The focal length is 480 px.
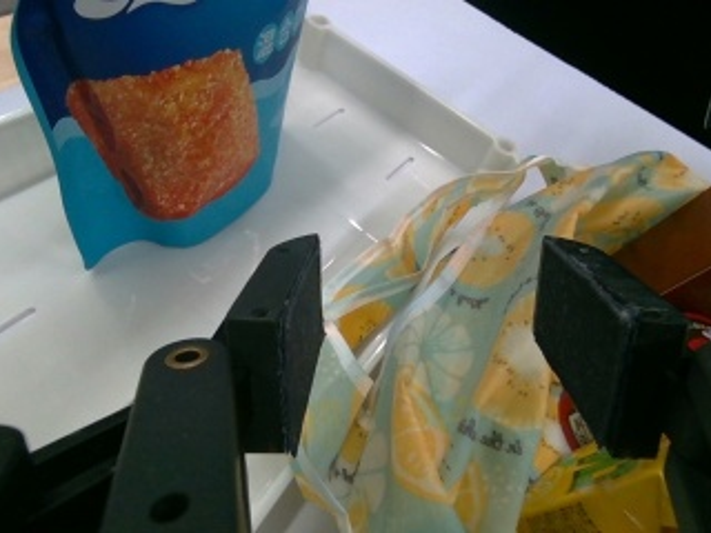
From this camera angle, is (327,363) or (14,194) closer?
(327,363)

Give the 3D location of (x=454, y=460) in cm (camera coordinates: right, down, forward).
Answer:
(3.0, 5.9, 14.4)

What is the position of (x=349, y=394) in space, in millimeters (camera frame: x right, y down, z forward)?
(-2, 49, 183)

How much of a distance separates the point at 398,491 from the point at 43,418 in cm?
14.6

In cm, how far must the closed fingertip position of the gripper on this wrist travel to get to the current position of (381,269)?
13.8

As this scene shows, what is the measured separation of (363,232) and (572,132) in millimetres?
248

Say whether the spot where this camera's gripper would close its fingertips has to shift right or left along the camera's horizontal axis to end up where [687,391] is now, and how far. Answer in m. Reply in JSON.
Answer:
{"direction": "right", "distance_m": 0.032}

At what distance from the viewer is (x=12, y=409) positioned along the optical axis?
19.4 cm

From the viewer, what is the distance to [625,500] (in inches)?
5.65

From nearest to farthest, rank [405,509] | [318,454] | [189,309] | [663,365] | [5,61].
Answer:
[663,365], [405,509], [318,454], [189,309], [5,61]

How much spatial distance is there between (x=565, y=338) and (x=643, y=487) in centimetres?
8.3

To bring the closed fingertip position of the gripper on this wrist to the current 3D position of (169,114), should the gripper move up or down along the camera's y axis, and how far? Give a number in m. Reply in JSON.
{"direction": "up", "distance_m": 0.065}

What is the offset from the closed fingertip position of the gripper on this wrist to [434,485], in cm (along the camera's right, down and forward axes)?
(0.7, 5.7, 2.7)

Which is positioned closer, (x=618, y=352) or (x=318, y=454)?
(x=618, y=352)

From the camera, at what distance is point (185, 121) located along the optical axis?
0.194 m

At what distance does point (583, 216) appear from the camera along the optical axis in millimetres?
235

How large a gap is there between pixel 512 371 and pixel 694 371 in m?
0.084

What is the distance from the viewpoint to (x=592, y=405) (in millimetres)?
80

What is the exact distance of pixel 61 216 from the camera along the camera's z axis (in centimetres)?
24.7

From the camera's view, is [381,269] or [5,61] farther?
[5,61]

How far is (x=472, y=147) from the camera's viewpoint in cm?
33.1

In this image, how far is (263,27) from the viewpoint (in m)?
0.196

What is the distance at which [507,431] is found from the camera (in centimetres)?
14.7

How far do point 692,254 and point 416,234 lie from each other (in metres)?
0.131

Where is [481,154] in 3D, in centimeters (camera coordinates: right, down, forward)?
(8.8, -7.8, 33.0)

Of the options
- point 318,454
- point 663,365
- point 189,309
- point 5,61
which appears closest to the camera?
point 663,365

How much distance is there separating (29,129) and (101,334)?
10.8 cm
